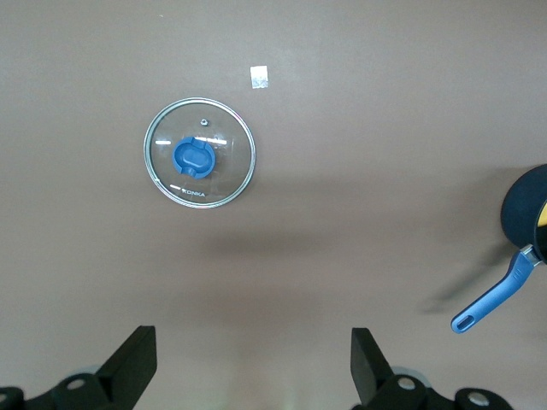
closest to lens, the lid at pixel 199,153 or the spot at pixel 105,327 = lid at pixel 199,153
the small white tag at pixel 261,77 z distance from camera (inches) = 19.5
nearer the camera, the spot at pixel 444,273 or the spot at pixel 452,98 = spot at pixel 452,98
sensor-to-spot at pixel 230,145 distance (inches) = 20.4
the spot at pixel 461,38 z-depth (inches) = 19.3
